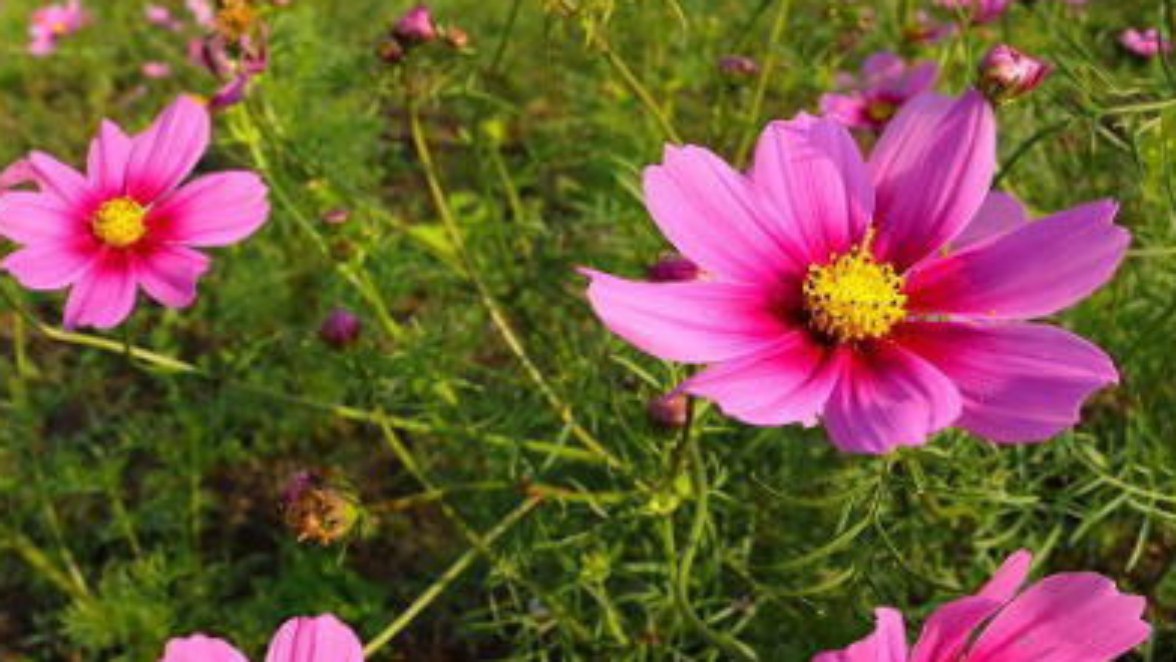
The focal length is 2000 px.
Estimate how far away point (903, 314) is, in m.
0.308
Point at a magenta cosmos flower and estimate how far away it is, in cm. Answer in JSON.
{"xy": [870, 281], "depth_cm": 30.6}
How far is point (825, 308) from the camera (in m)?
0.305
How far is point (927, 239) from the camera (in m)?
0.314
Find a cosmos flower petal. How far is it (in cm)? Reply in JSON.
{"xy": [930, 173], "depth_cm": 31.5}
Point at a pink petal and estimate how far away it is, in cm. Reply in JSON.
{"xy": [1024, 269], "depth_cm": 30.2}
